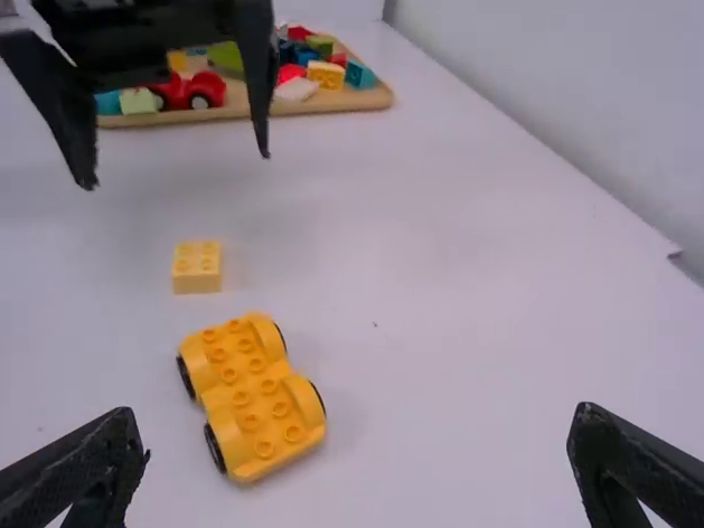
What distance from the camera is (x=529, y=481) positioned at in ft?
0.799

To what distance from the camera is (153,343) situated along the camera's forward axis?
28.1 centimetres

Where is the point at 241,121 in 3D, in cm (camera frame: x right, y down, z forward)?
(-12.8, -16.5, 51.0)

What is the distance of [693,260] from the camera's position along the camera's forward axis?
42.6 centimetres

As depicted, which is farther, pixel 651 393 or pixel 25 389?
pixel 651 393

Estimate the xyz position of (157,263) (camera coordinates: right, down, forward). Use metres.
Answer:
(-0.148, 0.000, 0.332)

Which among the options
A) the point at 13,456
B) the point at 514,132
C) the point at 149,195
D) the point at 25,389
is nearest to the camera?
the point at 13,456

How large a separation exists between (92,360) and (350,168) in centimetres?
29.8

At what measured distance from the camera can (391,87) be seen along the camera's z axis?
2.084 ft

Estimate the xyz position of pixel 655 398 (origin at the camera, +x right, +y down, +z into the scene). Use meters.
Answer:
(0.206, 0.092, 0.294)

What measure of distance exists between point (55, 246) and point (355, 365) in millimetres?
246

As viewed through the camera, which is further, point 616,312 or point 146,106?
point 146,106

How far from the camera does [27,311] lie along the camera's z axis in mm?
287

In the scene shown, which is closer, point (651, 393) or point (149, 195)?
point (651, 393)

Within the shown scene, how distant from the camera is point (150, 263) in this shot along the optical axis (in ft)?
1.087

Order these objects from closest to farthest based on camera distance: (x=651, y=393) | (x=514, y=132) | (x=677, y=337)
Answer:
(x=651, y=393)
(x=677, y=337)
(x=514, y=132)

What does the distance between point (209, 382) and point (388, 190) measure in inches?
10.60

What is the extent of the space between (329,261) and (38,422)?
0.701ft

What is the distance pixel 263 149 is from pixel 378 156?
258mm

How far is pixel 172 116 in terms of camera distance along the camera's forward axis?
0.475 m

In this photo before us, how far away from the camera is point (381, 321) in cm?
31.6

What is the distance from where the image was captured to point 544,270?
38.0 centimetres

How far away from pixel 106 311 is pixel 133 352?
1.66 inches
